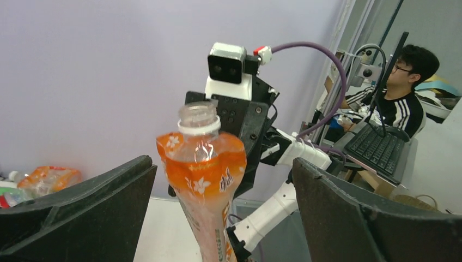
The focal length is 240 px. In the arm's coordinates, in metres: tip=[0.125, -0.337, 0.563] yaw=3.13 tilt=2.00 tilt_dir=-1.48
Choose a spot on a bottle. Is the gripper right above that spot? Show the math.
Bottle: pixel (202, 154)
Spot straight below the gripper: (217, 177)
Error right in the image ≈ -0.013 m
Error up in the image ≈ 0.009 m
Image right, in the arm's axes = (cos(yaw), sin(yaw)) = (cos(3.13), sin(3.13)) = (-1.000, 0.012)
Image up, in the arm's axes = (-sin(yaw), cos(yaw)) = (-0.012, -1.000)
Move = error right × image right + error up × image up = -0.013 × (-1.000, 0.012) + 0.009 × (-0.012, -1.000) = (0.013, -0.009) m
New position = tip + move = (0.125, -0.337) + (0.013, -0.009) = (0.138, -0.346) m
Distance to move = √(0.013² + (-0.009)²) = 0.016 m
Lined up (within 0.02 m)? 0.016 < 0.02, so yes
